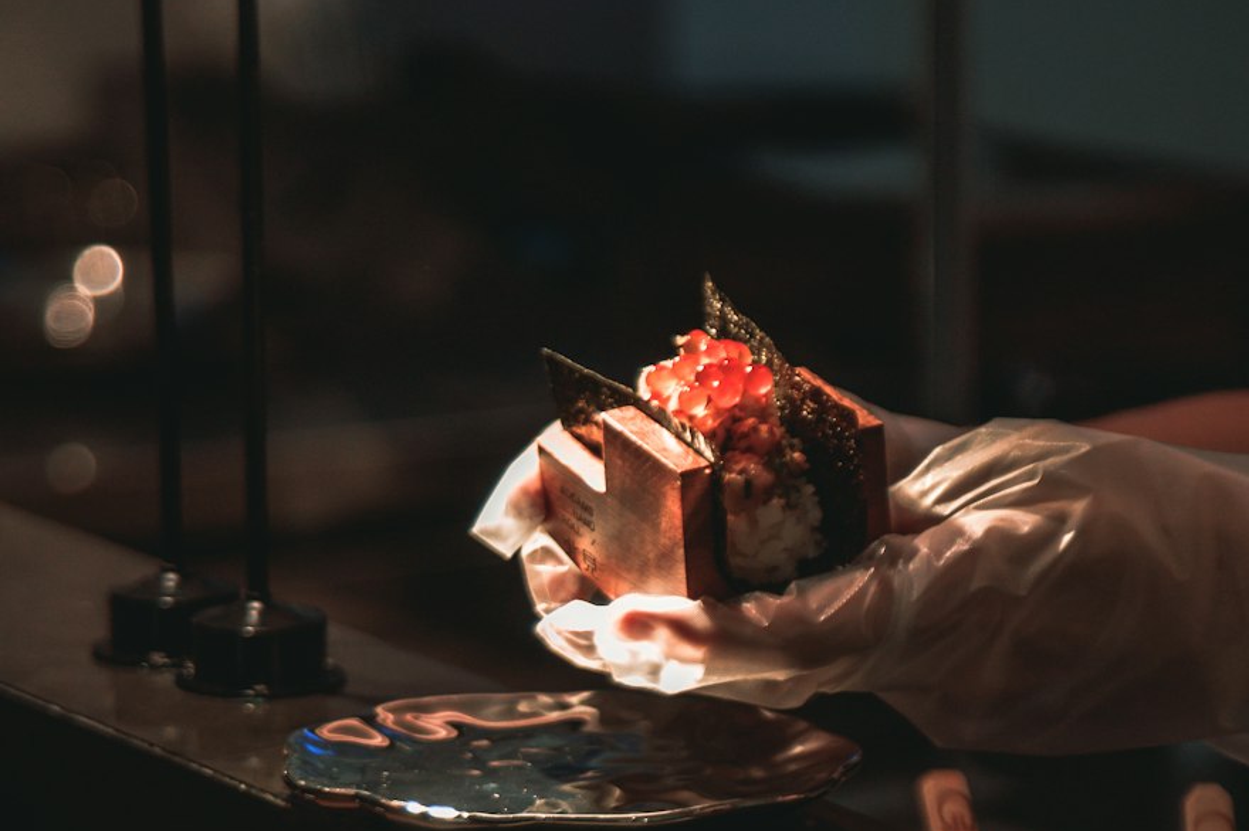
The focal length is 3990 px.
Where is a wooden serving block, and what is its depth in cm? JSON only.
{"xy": [633, 508], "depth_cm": 131.7}
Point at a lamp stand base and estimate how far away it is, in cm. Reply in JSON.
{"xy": [259, 653], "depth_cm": 152.8}
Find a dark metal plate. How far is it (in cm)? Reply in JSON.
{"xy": [562, 757], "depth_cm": 137.6}
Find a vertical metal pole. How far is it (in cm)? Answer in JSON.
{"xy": [247, 204], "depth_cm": 153.4}
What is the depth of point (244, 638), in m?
1.526
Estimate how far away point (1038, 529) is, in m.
1.309
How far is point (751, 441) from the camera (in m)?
1.299
